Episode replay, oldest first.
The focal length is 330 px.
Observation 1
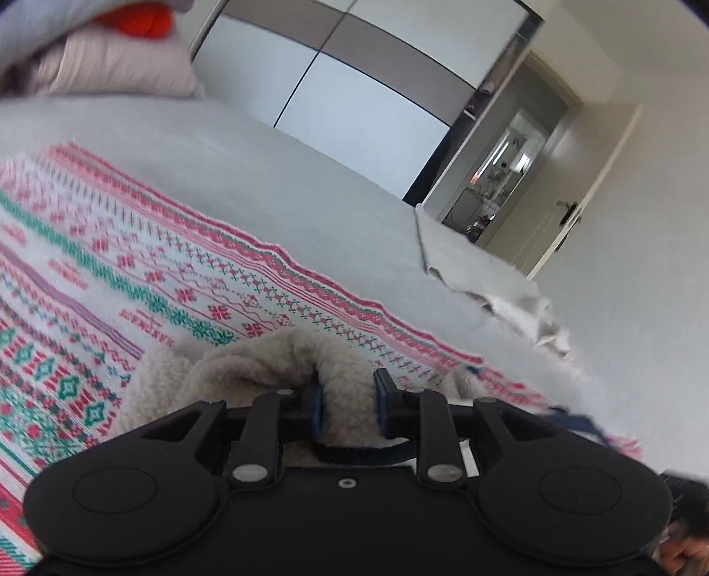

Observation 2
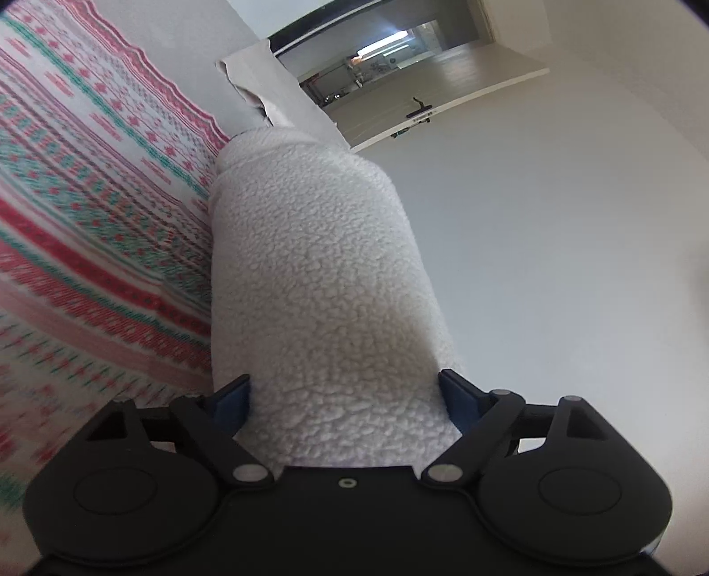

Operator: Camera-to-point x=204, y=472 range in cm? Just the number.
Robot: 5.5
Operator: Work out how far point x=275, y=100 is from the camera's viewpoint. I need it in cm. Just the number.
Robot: 75.0
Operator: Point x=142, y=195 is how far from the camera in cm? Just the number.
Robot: 24.4
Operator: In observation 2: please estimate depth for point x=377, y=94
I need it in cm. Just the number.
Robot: 220.3
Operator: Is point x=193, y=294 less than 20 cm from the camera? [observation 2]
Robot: No.
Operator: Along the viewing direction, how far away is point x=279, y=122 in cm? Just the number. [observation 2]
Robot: 66.4
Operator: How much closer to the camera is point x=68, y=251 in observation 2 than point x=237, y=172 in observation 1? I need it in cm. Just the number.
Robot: 31.4
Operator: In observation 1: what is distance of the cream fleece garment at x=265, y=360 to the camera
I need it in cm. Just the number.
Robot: 13.8
